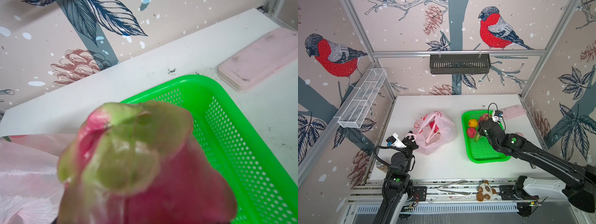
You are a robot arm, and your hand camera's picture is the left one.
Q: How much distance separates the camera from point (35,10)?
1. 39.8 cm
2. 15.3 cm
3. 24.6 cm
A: 1
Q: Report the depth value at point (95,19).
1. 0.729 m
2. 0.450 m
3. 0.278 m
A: 2
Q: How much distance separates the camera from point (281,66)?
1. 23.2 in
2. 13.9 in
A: 2
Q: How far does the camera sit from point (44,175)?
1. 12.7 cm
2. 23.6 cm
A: 2
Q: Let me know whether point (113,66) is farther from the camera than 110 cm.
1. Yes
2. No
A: 2
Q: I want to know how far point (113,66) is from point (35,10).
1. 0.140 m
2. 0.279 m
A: 2
